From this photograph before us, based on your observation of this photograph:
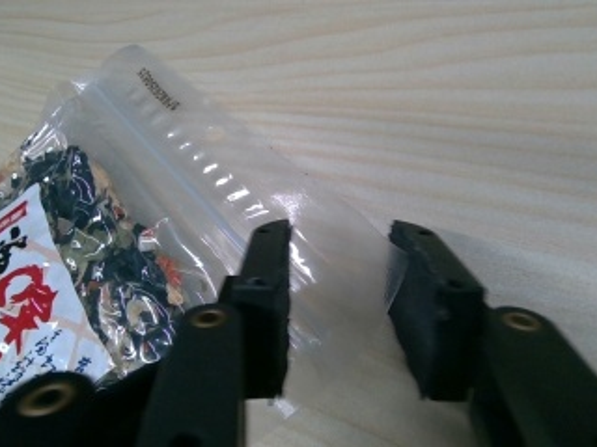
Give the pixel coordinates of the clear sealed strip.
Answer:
(213, 159)

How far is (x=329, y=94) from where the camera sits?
150 millimetres

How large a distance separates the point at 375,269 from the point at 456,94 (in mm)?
71

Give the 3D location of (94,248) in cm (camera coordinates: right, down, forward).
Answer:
(-7.1, 0.9, 14.1)

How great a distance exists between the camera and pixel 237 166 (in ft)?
0.468

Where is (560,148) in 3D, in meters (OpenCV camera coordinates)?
(0.074, -0.021, 0.113)

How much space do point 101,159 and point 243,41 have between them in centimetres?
7.9

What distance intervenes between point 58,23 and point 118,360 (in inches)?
9.01

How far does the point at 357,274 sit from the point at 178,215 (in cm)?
6.7

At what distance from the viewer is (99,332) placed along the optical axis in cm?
12.4

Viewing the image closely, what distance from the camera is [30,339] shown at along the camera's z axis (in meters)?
0.129

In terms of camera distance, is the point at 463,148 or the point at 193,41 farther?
the point at 193,41

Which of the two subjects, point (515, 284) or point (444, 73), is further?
point (444, 73)

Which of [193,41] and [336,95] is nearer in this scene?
[336,95]

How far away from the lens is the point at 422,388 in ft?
0.258

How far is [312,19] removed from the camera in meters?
0.169

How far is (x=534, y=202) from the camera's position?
0.110 m

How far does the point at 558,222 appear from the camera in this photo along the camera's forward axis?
0.106 meters
